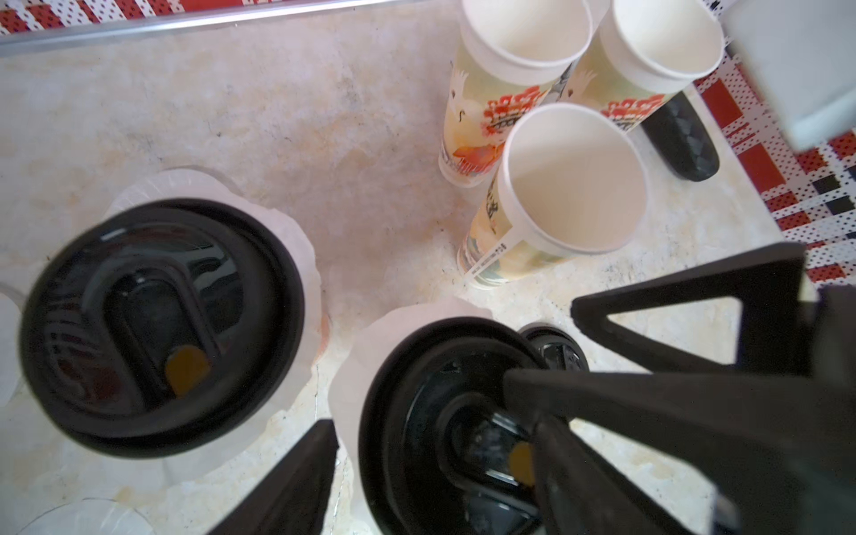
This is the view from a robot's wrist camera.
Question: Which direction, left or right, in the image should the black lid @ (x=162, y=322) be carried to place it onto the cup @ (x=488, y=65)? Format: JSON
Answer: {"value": "right"}

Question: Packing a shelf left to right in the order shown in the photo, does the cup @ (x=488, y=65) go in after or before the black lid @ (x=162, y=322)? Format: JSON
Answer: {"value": "after"}

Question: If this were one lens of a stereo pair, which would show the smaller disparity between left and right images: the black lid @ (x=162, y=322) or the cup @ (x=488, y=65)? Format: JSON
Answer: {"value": "the cup"}

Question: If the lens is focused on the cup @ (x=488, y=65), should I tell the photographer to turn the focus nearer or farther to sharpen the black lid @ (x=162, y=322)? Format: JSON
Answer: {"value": "nearer"}

